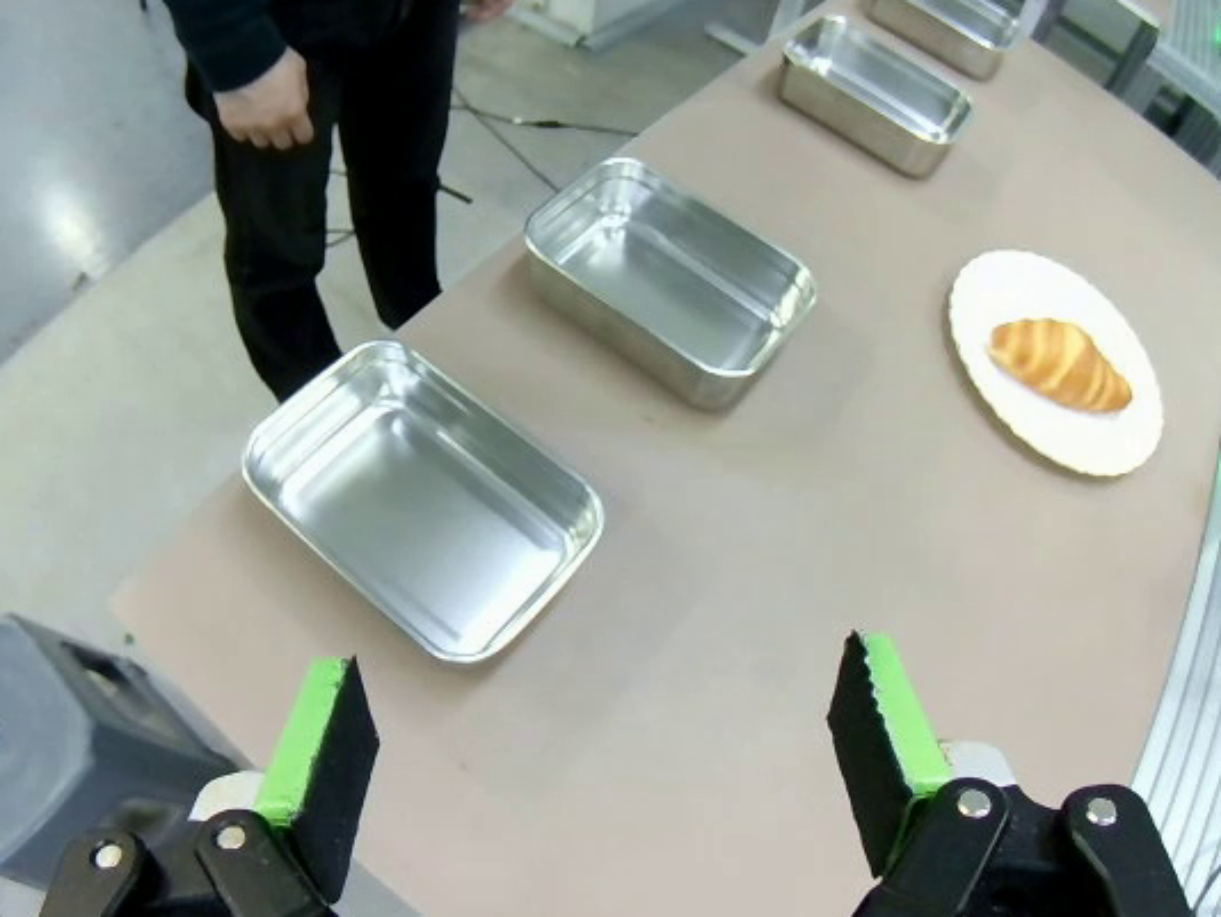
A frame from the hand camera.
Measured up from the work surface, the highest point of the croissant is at 1.7 in.
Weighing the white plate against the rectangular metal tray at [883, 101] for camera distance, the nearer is the white plate.
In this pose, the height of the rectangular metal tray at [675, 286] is 2.1 in.
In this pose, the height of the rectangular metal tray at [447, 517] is 2.0 in.
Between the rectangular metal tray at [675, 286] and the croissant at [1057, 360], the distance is 12.2 in.
